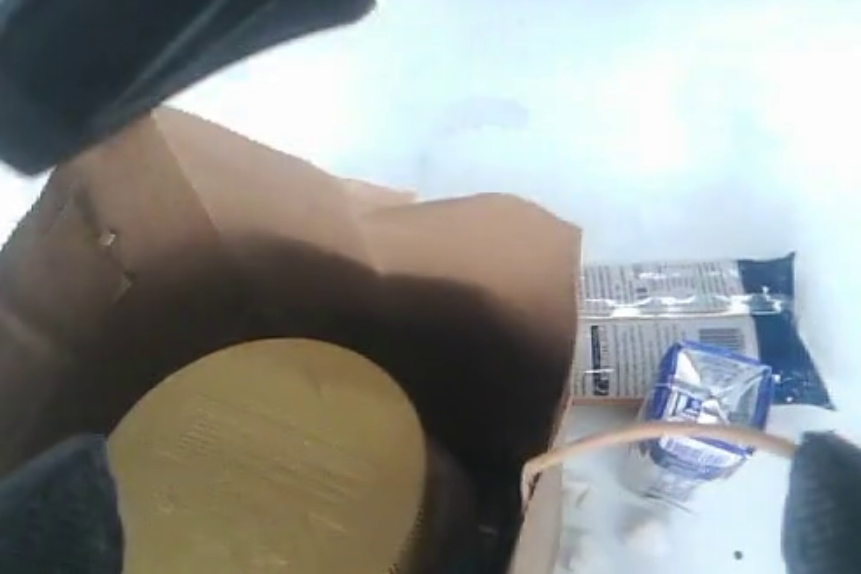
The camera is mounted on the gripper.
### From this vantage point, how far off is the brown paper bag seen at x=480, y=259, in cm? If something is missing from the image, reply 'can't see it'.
25.5

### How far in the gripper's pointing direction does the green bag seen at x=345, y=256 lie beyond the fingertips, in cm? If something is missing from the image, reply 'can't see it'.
can't see it

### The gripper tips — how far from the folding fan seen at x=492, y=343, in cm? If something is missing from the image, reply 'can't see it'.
can't see it

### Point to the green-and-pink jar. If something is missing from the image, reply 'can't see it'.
can't see it

